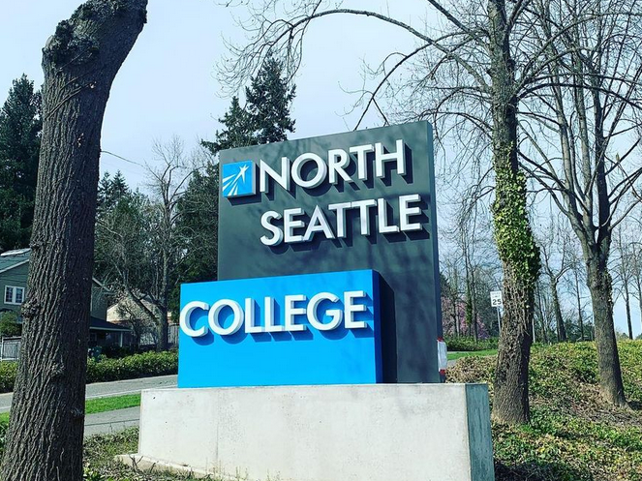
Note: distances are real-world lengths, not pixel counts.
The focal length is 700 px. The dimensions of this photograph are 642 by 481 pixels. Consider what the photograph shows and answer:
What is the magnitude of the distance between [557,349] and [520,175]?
602 inches

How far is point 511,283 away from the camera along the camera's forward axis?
11554mm

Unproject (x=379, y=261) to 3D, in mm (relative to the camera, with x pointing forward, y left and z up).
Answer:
(7845, -652, -239)

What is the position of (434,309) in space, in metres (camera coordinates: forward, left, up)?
(7.51, -1.21, -0.74)

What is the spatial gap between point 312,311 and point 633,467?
523 cm

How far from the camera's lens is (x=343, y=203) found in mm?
8125

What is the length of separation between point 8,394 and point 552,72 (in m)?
19.1

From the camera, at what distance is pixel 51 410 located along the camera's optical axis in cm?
442

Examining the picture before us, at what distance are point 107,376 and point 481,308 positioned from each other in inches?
1851

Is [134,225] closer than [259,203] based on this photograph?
No

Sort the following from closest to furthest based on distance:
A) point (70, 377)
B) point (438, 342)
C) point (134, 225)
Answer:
point (70, 377) → point (438, 342) → point (134, 225)

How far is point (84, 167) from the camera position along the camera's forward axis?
4819 millimetres

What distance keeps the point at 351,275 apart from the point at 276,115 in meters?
32.1

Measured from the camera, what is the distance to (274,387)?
751 centimetres

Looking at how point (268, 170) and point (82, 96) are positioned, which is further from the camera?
point (268, 170)

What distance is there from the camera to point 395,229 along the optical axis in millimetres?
7785

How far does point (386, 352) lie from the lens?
758 cm

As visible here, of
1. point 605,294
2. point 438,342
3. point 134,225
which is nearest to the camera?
point 438,342

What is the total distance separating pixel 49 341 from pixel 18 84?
5624cm

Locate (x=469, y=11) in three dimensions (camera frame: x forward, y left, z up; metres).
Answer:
(12.68, -2.69, 4.17)

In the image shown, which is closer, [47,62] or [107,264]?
[47,62]

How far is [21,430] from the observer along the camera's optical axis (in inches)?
173

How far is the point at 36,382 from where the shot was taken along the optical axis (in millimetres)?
4440
